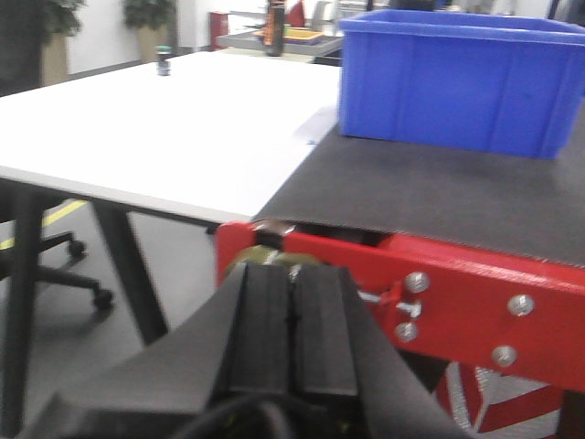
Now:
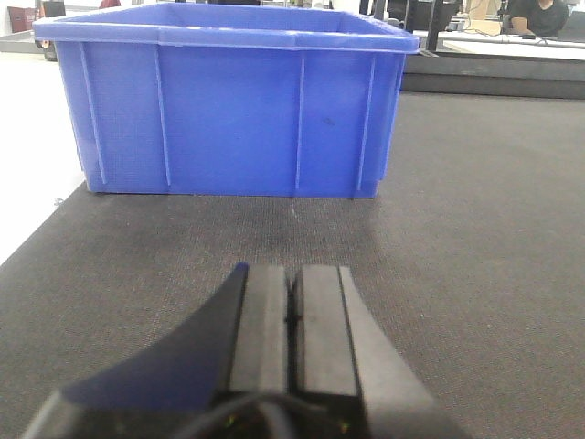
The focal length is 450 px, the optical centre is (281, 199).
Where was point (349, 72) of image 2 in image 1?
[550, 60]
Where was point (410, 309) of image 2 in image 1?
[579, 216]
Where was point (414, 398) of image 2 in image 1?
on the gripper
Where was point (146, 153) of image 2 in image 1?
[387, 109]
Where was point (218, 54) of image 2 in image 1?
[454, 43]
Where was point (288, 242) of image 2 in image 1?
[487, 175]
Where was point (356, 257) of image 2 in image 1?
[540, 188]
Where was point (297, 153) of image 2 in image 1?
[498, 118]
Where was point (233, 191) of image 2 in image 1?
[442, 143]
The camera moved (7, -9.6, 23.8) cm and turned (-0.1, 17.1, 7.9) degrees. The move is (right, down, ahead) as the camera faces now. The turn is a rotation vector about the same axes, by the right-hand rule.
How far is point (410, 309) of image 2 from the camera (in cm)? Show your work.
Same point in image 1: (579, 216)
Lens distortion: small
With the camera's turn undone = (579, 216) rotated by (0.1, -17.1, -7.9) degrees = (413, 186)
Shift in y = 186 - 309 = -123 px
Pixels from centre = 186 - 199 = -13 px
Depth = (focal length * move down - pixels from centre * move ahead) / shift = (450 * (-9.6) - (-13) * 23.8) / (-123) = (-4320 - (-309.4)) / (-123) = -4010.6 / (-123) = 32.6 cm
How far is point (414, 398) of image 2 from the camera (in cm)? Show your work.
Same point in image 1: it moves with the camera, so can't triangulate
Depth ≈ 6.9 cm
